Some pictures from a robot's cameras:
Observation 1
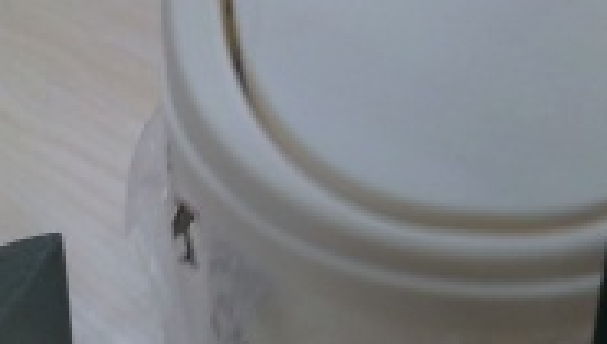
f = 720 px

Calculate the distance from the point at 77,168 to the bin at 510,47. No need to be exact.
23 cm
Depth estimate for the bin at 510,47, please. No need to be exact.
13 cm
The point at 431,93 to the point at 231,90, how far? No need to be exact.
4 cm
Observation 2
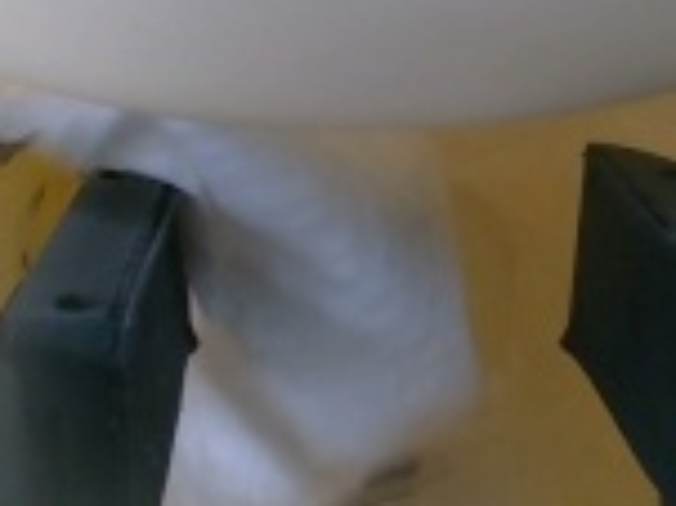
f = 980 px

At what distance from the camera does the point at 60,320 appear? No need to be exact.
7 cm
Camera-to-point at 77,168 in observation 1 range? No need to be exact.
31 cm
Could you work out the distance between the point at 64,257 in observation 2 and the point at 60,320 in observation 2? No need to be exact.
1 cm
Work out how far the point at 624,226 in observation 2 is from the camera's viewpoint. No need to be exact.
9 cm
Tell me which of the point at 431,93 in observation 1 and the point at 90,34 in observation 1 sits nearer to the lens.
the point at 431,93 in observation 1
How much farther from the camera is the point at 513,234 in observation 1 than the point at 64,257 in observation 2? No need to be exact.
4 cm
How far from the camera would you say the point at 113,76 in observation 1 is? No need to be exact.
35 cm
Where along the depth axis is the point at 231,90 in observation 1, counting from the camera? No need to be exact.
13 cm
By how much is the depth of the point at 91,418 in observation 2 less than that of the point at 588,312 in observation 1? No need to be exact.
5 cm
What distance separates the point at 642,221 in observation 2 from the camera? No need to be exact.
9 cm
